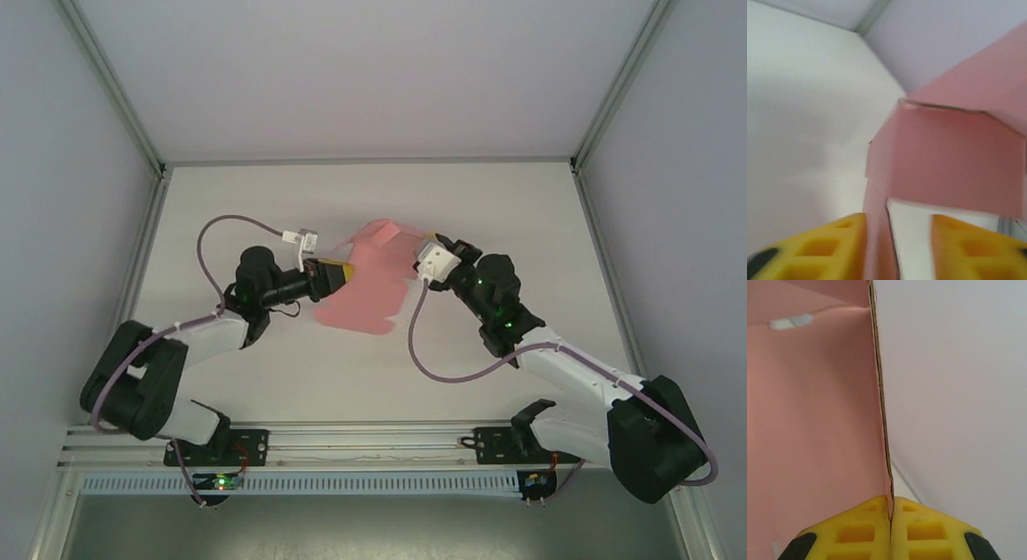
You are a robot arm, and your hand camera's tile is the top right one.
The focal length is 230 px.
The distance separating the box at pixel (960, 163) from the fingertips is 3.5 cm.
